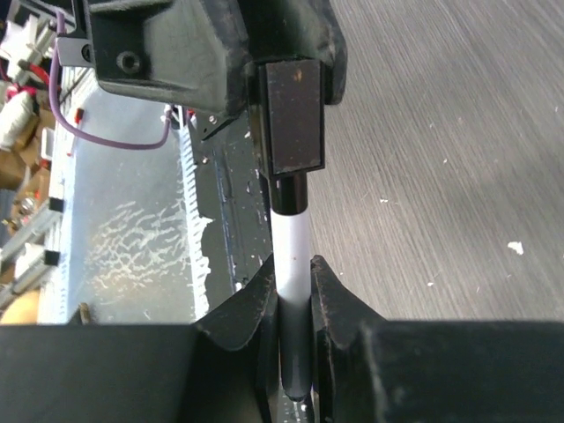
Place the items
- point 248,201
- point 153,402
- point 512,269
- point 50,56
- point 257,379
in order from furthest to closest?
point 50,56, point 248,201, point 512,269, point 257,379, point 153,402

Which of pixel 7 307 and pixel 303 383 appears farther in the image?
pixel 7 307

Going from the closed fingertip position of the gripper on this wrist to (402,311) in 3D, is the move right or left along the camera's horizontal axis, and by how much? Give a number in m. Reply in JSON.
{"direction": "right", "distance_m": 0.086}

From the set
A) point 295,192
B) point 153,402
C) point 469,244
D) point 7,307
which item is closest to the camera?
point 153,402

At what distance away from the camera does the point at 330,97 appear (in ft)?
0.28

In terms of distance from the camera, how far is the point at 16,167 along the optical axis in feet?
11.87

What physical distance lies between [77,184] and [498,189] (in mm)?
745

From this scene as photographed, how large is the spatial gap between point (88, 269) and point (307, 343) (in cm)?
63.2

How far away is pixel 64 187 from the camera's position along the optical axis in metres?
0.81

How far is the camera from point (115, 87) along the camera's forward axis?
0.12 metres

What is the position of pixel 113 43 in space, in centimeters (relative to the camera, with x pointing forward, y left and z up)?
(11.7, 5.0, 5.0)

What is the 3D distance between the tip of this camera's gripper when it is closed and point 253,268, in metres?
0.25

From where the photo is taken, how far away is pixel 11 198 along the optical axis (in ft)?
11.41

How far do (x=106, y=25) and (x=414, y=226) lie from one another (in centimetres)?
24.5

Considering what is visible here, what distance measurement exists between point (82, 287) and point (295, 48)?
0.67 metres

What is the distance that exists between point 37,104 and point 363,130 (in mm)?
3445

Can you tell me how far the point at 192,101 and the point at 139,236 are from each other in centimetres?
51.7

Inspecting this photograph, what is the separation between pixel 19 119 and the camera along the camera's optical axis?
9.944 ft

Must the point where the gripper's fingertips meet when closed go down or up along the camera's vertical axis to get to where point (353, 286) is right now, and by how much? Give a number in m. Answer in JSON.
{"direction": "down", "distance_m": 0.043}

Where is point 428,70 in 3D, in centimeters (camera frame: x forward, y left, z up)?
(31.6, -12.5, 11.9)

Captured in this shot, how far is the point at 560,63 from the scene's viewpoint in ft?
0.82

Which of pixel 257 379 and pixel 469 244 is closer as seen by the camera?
pixel 257 379

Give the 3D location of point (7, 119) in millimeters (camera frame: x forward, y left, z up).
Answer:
(3036, 2111, 710)

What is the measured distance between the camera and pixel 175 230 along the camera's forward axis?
19.70 inches

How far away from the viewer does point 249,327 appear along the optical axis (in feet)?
0.26

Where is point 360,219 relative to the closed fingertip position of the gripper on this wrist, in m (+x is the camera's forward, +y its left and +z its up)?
(0.177, -0.063, 0.013)

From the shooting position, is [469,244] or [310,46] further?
[469,244]
